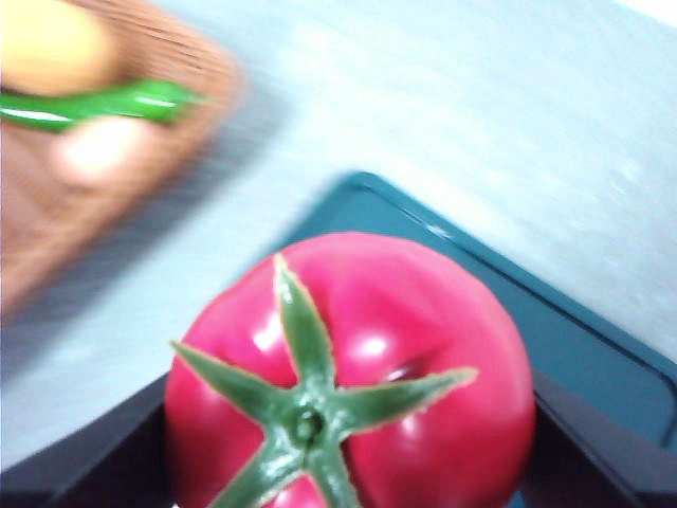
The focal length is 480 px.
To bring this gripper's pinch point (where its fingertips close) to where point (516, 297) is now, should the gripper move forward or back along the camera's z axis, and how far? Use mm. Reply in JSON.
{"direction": "forward", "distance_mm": 176}

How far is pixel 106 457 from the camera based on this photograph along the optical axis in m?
0.075

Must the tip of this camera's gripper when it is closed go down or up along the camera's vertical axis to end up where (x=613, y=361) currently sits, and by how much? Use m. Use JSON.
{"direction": "down", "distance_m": 0.035}

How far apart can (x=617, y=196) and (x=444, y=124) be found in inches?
5.11

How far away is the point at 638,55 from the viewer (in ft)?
1.257

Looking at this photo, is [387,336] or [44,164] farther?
[44,164]

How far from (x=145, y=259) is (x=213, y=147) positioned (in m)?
0.095

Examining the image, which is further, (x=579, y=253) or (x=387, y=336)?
(x=579, y=253)

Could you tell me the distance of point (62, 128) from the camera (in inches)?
12.66

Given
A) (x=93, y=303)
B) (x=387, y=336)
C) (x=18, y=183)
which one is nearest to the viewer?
(x=387, y=336)

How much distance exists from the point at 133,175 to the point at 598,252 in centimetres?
29.1

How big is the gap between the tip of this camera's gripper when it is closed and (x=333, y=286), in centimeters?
4.6

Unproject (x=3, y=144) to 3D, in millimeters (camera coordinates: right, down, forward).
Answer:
(-244, -77, 340)

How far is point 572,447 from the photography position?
77 mm

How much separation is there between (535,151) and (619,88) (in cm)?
9.4

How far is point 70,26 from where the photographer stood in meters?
0.305

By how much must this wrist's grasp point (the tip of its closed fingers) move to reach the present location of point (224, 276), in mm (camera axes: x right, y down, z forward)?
(-80, -14, 186)

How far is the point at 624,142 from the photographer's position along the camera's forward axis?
0.350 metres

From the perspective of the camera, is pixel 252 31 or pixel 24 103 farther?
pixel 252 31

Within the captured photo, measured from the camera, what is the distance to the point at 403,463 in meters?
0.074

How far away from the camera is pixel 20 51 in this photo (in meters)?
0.296

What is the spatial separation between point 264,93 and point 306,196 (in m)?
0.098

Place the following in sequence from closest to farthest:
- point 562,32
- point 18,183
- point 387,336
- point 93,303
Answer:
point 387,336 < point 93,303 < point 18,183 < point 562,32

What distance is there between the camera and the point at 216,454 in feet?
0.267

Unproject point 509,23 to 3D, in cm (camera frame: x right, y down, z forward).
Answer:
(13.5, -19.0, 39.8)

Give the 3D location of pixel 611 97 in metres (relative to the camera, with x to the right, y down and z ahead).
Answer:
(0.202, -0.118, 0.366)

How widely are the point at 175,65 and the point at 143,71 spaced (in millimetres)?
34
